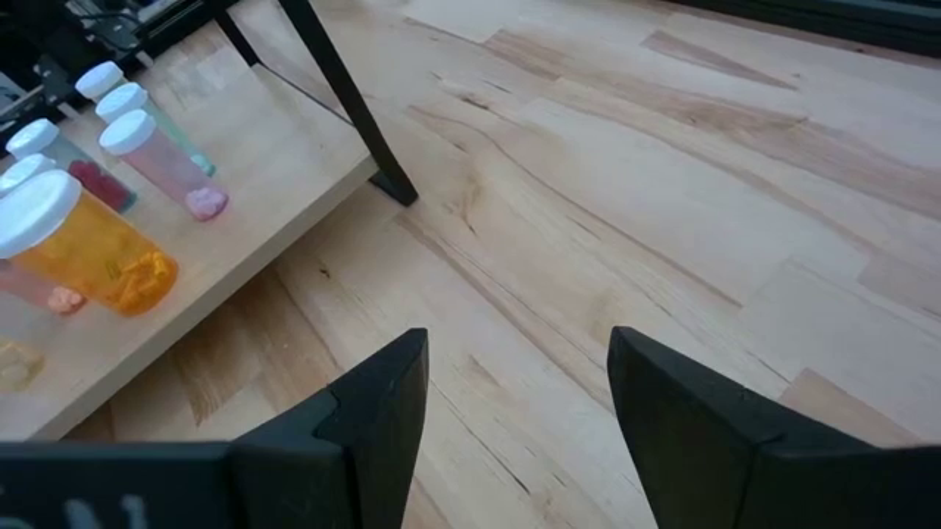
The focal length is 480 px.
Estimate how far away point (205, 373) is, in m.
0.27
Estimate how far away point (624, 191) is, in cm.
25.3
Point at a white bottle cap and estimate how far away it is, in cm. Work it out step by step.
Pixel: (125, 134)
Opposite edges: (109, 151), (146, 114)
Size in pixels = sqrt((146 - 109)**2 + (151 - 114)**2) = 52 px
Real size ~ 2.6 cm
Distance = focal length * real size / size in pixels = 480 * 2.6 / 52 = 24.0 cm
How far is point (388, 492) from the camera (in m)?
0.08
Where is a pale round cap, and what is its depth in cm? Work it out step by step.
Pixel: (125, 97)
Opposite edges: (97, 114), (143, 89)
Size in pixels = sqrt((143 - 97)**2 + (114 - 89)**2) = 52 px
Real size ~ 2.8 cm
Distance = focal length * real size / size in pixels = 480 * 2.8 / 52 = 25.8 cm
